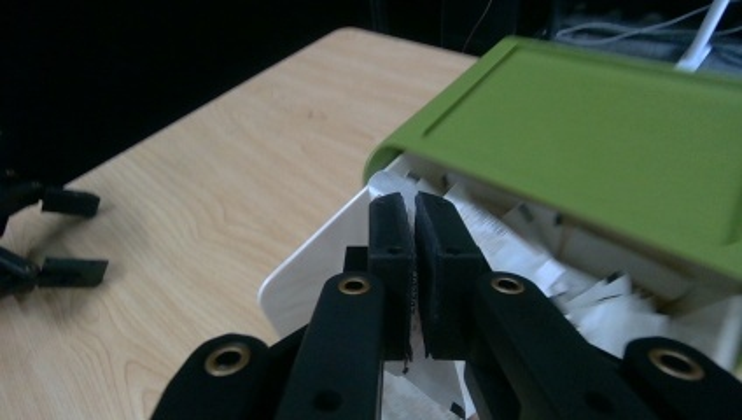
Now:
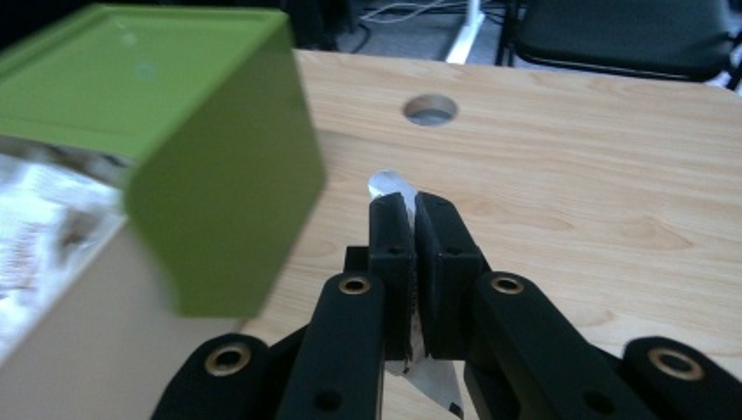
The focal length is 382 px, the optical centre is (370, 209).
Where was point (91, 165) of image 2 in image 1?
[503, 212]
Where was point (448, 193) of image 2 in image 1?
out of view
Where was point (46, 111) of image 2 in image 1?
[540, 169]
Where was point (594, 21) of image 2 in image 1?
out of view
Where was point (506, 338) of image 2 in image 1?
on the gripper
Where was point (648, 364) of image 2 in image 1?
on the gripper
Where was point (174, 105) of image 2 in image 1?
[724, 204]
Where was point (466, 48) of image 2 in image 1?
hidden
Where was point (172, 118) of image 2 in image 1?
out of view
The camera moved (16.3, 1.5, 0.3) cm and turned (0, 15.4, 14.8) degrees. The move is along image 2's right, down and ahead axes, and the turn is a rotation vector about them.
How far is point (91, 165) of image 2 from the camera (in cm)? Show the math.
Match in image 1: (503, 212)
Lens distortion: small
Corrected for the turn = (503, 212) rotated by (0, -15.4, -14.8) degrees = (393, 192)
Shift in x = 393 - 91 = 302 px
Pixels from centre = 393 - 370 = 23 px
Depth = (focal length × move right - pixels from centre × move ahead) / shift = (382 × 16.3 - 23 × 0.3) / 302 = (6226.6 - 6.9) / 302 = 6219.7 / 302 = 20.6 cm
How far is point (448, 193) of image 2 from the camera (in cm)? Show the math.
Match in image 1: out of view, so can't triangulate
Estimated depth ≈ 27.7 cm
